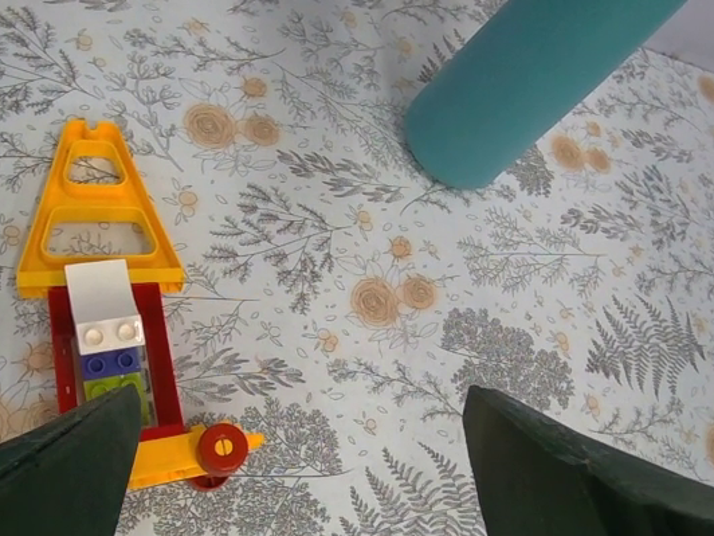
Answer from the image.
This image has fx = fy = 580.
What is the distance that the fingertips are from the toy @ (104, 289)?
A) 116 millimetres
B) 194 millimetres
B
